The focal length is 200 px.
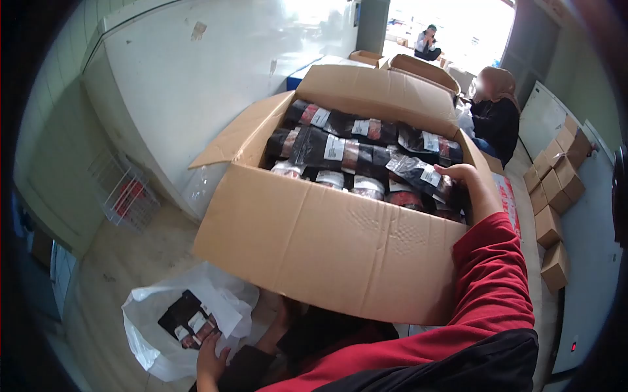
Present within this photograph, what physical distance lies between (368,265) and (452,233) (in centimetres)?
18.6

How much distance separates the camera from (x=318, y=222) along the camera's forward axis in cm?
34.2

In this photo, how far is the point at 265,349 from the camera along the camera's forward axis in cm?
48.5

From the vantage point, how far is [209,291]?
0.318 m

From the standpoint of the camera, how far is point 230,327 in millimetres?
287

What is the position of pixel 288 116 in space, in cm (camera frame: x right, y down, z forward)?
(-10.7, -26.4, 61.8)

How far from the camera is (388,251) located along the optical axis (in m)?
0.319

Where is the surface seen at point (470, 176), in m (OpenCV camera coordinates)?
(0.326, -0.044, 0.351)

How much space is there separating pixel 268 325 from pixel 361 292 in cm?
43.4

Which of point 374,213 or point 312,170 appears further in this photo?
point 312,170

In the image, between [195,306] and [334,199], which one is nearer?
[334,199]

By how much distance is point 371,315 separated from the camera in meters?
0.276

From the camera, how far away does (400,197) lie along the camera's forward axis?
0.478m

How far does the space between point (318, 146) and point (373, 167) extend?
0.540ft

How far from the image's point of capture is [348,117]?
2.168 ft

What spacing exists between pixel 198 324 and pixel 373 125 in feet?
2.933

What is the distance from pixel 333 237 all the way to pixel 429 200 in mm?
311

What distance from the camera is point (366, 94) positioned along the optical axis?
640mm

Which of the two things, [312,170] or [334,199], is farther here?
[312,170]

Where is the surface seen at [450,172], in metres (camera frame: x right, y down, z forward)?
(0.324, -0.061, 0.428)

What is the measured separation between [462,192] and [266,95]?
83.2cm
